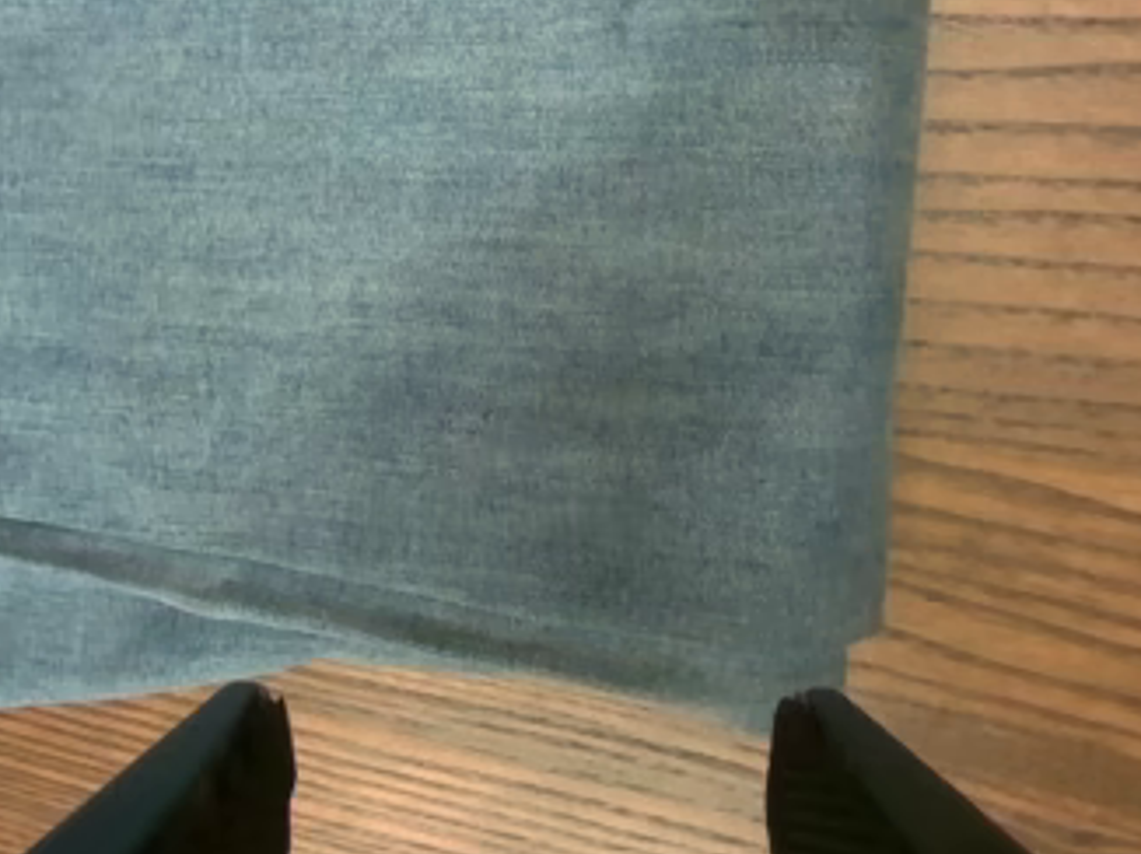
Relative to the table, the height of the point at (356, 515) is 0.0 centimeters.
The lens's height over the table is 22.5 centimeters.
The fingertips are 13.7 centimeters off the table.
